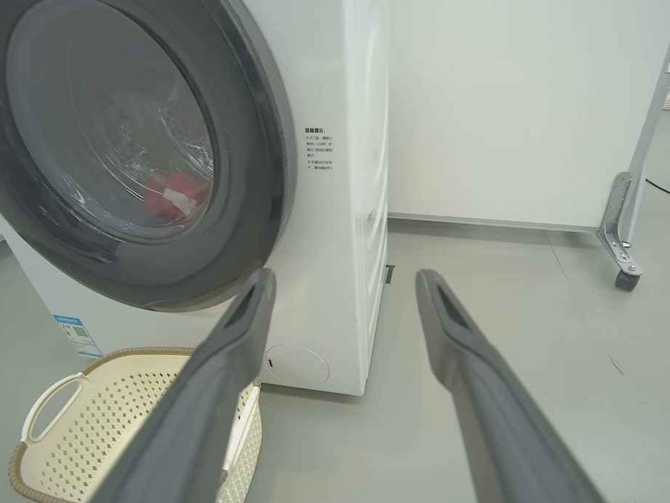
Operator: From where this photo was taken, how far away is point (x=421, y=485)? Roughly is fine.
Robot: I'd say 50 centimetres.
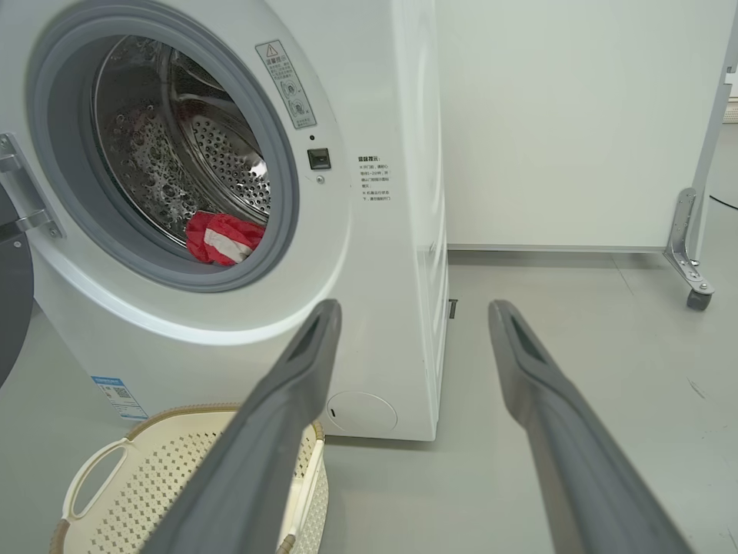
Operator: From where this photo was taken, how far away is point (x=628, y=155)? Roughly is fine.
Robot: I'd say 78 centimetres.
